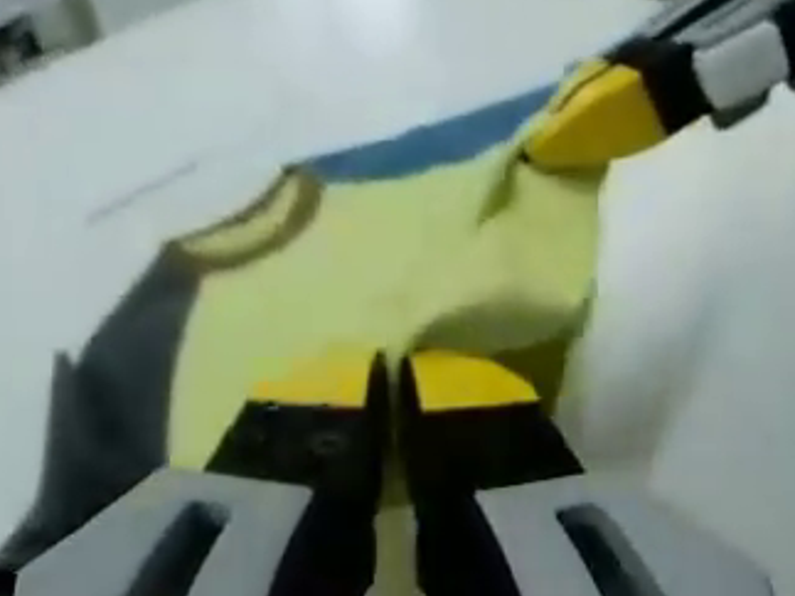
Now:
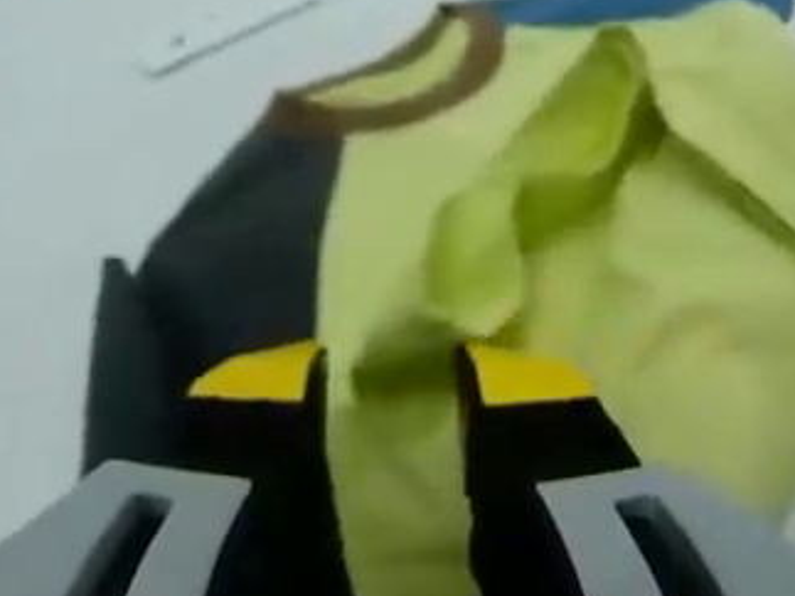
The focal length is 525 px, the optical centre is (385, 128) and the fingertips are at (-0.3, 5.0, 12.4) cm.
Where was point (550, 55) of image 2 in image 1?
[355, 206]
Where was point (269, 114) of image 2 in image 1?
[158, 257]
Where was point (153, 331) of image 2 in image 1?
[92, 410]
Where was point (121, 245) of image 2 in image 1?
[63, 345]
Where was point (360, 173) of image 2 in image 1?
[211, 305]
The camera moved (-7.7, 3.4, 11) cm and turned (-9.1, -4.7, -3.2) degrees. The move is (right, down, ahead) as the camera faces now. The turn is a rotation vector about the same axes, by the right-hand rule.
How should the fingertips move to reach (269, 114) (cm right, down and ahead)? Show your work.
Match in image 1: (158, 257)
Lens distortion: too large to triangulate
Estimated depth: about 23.8 cm
Right of the camera = (x - centre x) * depth / focal length = (269 - 385) * 23.8 / 525 = -5.3 cm
Down from the camera = (y - centre y) * depth / focal length = (114 - 128) * 23.8 / 525 = -0.6 cm
From the fingertips = (right, down, depth) - fingertips = (-5.3, -0.6, 23.8) - (-0.3, 5.0, 12.4) = (-5.0, -5.6, 11.4) cm
Between the fingers? no
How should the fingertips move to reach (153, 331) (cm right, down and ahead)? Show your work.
Match in image 1: (92, 410)
Lens distortion: too large to triangulate
Estimated depth: about 13.8 cm
Right of the camera: about -7.0 cm
Down from the camera: about 6.1 cm
From the fingertips = (right, down, depth) - fingertips = (-7.0, 6.1, 13.8) - (-0.3, 5.0, 12.4) = (-6.7, 1.1, 1.4) cm
Between the fingers? no
